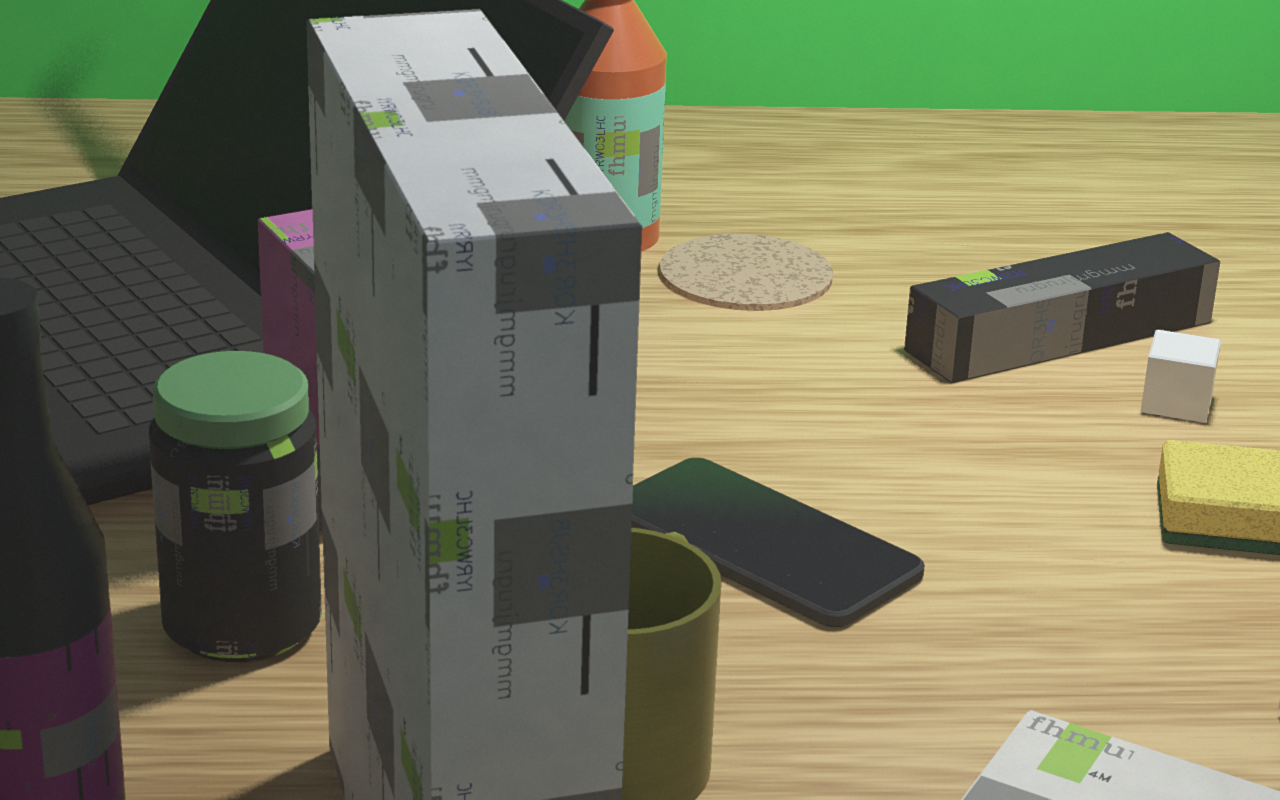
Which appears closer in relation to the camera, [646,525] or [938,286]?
[646,525]

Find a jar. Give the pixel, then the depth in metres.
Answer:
[236,505], 0.949 metres

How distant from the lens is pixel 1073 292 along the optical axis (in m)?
1.258

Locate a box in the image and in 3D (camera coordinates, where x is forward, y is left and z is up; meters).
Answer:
(1059, 306), at (1.256, -0.221, 0.049)

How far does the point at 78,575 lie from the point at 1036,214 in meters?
0.812

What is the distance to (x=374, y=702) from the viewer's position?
2.657 feet

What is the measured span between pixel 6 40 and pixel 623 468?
0.994 metres

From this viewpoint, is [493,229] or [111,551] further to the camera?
[111,551]

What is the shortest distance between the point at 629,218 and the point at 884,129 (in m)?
0.944

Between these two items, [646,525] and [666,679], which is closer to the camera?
[666,679]

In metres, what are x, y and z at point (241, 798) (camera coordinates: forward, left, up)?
(0.906, 0.151, -0.151)

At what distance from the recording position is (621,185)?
53.36 inches

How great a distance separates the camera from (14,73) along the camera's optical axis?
1.567 metres

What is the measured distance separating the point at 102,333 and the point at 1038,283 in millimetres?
491

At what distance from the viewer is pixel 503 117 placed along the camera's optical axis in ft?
2.370

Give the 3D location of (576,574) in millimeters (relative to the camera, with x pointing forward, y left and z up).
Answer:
(698, 19, -51)

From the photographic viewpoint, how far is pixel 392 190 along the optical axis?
2.225 feet

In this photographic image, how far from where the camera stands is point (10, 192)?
1.430 metres

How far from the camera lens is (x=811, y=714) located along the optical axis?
3.179ft
